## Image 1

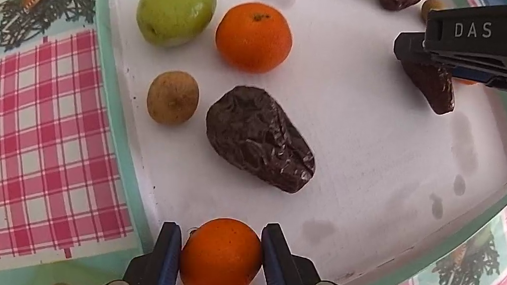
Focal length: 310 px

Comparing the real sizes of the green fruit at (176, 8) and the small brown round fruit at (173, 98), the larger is the green fruit.
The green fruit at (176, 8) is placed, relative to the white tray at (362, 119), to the left in this shot.
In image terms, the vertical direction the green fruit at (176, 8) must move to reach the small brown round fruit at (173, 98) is down.
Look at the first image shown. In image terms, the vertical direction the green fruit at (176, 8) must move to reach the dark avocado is down.
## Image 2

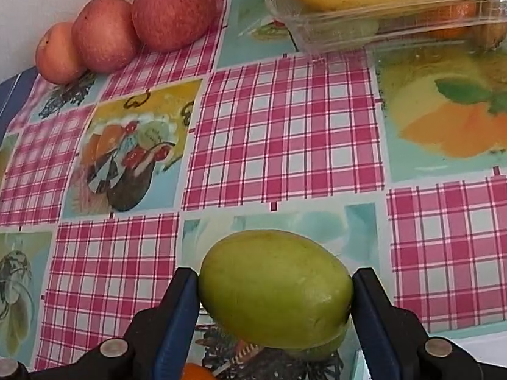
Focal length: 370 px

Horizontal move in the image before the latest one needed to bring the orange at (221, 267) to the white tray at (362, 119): right.
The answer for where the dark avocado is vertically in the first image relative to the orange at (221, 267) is up.
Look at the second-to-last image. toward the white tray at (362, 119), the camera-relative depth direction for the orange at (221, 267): farther
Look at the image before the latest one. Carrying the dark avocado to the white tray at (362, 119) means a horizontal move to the right in the frame.
